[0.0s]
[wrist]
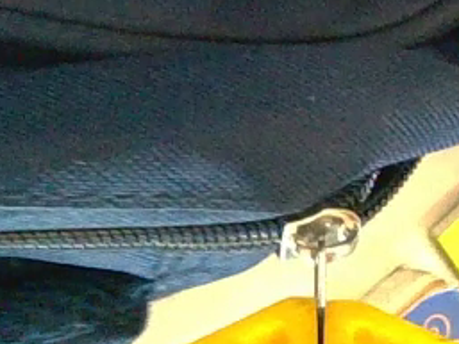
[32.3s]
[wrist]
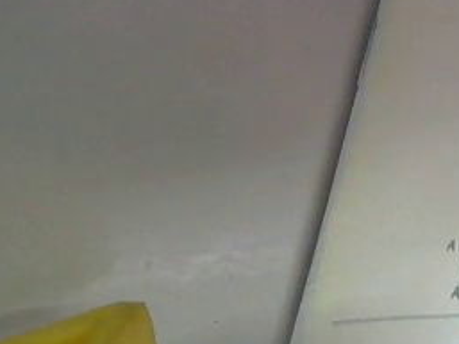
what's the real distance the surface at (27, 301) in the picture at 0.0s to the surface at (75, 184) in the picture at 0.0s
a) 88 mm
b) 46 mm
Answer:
b
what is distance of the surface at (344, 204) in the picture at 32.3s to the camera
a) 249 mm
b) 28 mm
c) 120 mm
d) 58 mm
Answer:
c
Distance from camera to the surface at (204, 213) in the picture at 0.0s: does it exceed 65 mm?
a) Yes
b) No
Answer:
a
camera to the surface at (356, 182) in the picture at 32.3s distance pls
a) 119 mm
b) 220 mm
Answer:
a
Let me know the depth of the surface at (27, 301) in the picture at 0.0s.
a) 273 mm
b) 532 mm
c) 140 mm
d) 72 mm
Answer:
c
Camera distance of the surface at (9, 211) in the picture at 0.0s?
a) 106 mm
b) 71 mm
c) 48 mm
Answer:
a
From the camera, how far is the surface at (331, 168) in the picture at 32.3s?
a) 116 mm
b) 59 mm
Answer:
a
